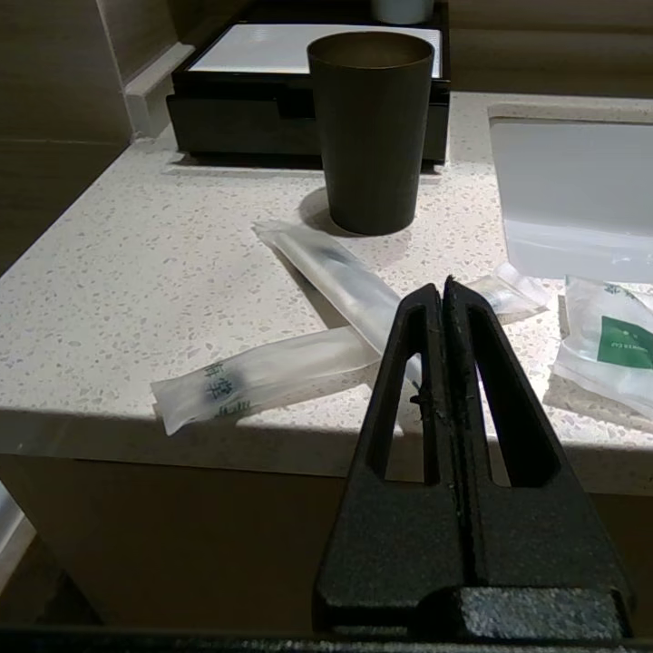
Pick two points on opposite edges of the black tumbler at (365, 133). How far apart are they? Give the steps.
True size ≈ 6.4 cm
Opposite edges: (319, 133), (424, 133)
Size in pixels = 424 − 319 = 105 px
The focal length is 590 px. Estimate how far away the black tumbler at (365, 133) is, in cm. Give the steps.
Depth = focal length × true size / size in pixels = 590 × 6.4 / 105 = 36.0 cm
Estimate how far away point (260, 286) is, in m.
0.35
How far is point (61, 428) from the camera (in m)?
0.29
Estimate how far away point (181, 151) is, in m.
0.47
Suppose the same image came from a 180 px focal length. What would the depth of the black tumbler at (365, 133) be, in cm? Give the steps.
Depth = focal length × true size / size in pixels = 180 × 6.4 / 105 = 11.0 cm
